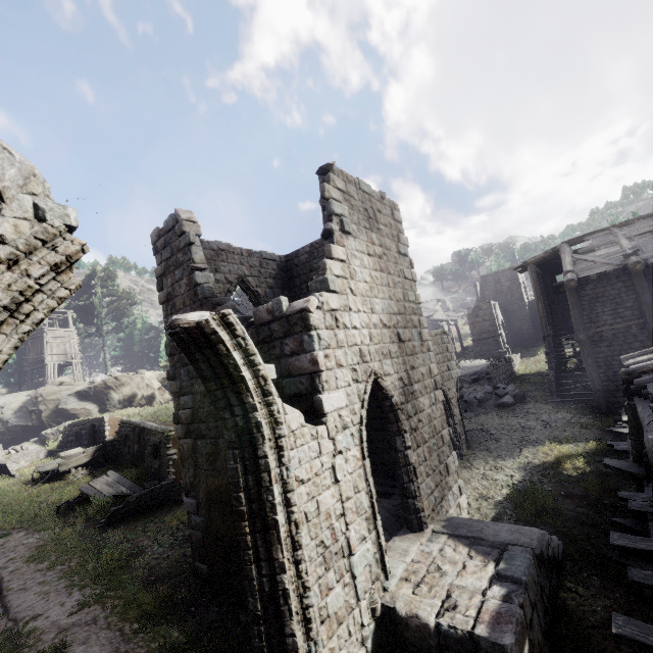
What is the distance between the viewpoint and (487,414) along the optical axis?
18250 millimetres

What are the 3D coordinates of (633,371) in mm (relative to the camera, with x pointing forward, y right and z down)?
(9344, 8774, 1299)

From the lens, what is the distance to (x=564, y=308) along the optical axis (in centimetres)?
2531

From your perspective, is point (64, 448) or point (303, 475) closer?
point (303, 475)

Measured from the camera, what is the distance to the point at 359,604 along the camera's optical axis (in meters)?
5.84

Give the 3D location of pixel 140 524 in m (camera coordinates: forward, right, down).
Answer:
(12.59, -7.18, 7.65)

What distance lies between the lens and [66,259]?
3.53m

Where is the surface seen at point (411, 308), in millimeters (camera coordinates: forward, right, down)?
(10602, 2766, -580)

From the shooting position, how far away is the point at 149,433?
57.5 ft

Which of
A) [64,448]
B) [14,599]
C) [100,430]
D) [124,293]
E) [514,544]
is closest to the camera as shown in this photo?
[514,544]

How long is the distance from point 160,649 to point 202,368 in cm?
680

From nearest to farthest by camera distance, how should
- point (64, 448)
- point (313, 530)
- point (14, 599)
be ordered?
point (313, 530)
point (14, 599)
point (64, 448)

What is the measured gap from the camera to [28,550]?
11281mm

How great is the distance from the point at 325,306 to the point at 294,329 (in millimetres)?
822

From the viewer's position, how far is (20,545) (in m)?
11.6

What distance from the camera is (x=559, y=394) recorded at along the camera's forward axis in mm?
19062

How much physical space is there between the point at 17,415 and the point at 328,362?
118 ft

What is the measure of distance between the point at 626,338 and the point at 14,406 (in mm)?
45613

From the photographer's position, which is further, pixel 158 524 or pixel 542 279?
pixel 542 279

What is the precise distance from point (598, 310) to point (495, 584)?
16.1m

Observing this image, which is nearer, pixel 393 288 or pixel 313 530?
pixel 313 530

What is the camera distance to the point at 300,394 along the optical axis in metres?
6.61

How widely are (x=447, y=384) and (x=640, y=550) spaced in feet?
28.5
